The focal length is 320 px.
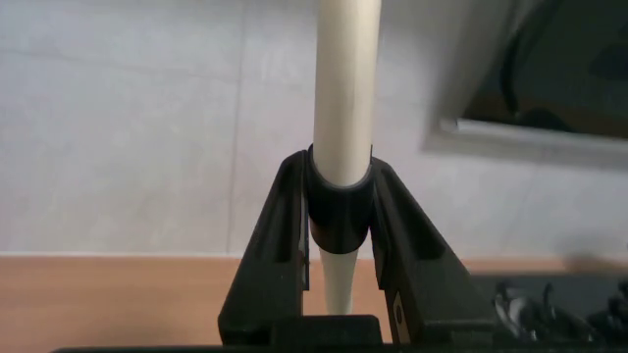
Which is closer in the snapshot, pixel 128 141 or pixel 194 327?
pixel 194 327

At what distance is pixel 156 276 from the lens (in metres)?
0.612

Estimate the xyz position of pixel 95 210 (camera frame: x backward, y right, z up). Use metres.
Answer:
(-0.645, -0.441, -0.057)

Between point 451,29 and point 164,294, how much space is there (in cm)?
77.3

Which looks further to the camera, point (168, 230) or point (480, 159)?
point (480, 159)

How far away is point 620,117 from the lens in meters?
0.739

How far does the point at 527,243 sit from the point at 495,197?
0.258m

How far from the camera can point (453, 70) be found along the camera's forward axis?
0.702 meters

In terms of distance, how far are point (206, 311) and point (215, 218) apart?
0.706 ft

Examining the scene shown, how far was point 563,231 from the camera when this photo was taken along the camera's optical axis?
3.379 feet

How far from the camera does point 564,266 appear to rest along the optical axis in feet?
3.279

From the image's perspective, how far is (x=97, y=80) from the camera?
21.85 inches

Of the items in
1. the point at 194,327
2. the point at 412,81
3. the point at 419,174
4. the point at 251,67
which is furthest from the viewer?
the point at 419,174

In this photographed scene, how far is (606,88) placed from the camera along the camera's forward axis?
2.119ft

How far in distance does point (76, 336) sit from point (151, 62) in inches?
17.85

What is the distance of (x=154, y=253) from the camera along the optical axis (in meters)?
0.713

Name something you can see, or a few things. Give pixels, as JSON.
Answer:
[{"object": "round handle", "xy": [345, 88]}]

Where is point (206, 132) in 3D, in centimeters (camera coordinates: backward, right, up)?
(-63.3, -21.0, 9.8)
